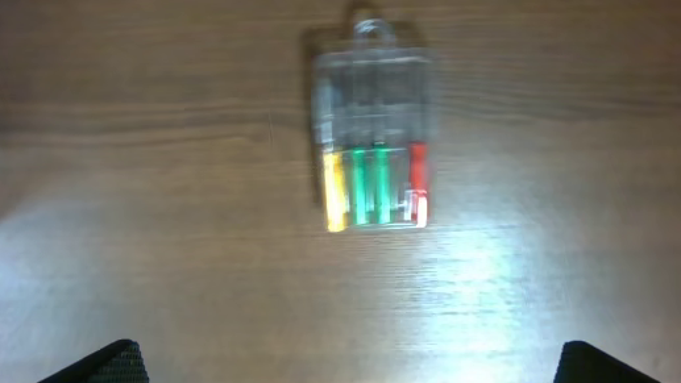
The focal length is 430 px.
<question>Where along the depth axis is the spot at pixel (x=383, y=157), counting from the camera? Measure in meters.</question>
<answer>0.275 meters</answer>
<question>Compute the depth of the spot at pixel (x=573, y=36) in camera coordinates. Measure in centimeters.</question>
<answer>25.4 centimeters</answer>
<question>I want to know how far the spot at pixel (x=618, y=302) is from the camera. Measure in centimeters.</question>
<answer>33.6 centimeters</answer>
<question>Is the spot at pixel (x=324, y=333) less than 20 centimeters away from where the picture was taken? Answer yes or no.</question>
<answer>no</answer>
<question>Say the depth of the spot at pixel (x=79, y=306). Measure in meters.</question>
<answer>0.332 meters</answer>
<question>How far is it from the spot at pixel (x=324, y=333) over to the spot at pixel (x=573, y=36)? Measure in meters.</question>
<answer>0.274 meters</answer>
